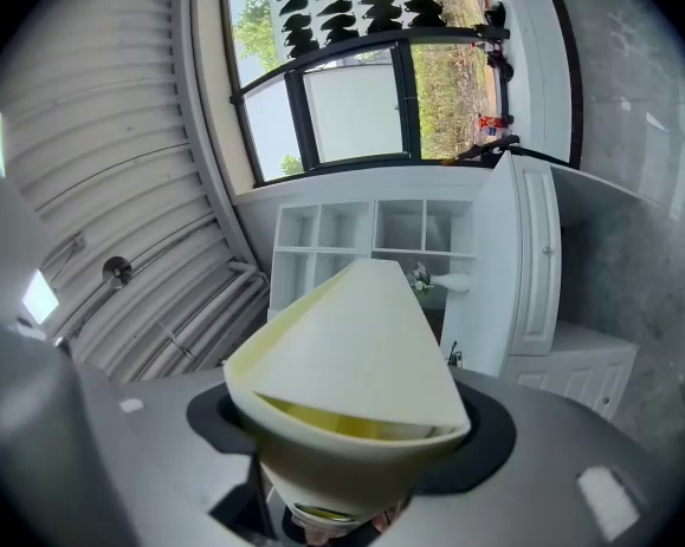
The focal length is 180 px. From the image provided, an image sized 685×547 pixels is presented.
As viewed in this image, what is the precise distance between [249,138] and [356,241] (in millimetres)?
1488

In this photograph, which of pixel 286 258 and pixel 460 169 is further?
pixel 286 258

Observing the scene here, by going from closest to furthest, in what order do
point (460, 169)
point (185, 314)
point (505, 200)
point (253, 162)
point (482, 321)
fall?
point (505, 200)
point (482, 321)
point (460, 169)
point (185, 314)
point (253, 162)

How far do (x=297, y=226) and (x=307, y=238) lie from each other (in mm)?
111

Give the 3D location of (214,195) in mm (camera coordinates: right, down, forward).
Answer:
(-1192, -726, 1387)

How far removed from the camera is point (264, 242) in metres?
1.697

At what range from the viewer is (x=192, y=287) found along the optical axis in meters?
1.387

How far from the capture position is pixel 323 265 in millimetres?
1070

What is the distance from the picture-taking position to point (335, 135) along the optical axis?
120.1cm

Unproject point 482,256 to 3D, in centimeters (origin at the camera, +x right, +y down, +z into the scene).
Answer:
(56.2, -6.7, 60.7)

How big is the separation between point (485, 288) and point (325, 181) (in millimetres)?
1085

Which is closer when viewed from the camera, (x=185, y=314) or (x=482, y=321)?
(x=482, y=321)

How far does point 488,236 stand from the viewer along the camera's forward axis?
549 millimetres

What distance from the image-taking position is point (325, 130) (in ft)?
3.923

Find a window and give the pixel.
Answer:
[355, 102]

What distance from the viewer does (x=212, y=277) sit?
1.631 m

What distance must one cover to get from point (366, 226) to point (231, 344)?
5.154 feet

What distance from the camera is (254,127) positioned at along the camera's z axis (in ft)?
4.341
